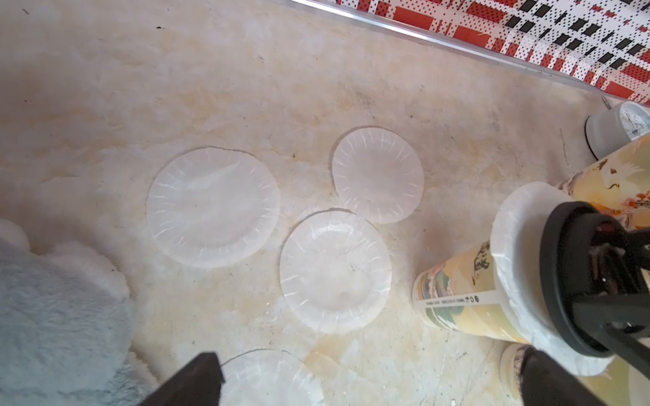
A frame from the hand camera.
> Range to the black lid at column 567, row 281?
16.9 cm
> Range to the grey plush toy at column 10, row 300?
19.9 cm
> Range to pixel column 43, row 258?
23.1 cm
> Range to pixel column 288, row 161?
37.1 cm
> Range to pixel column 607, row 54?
52.5 cm
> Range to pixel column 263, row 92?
39.1 cm
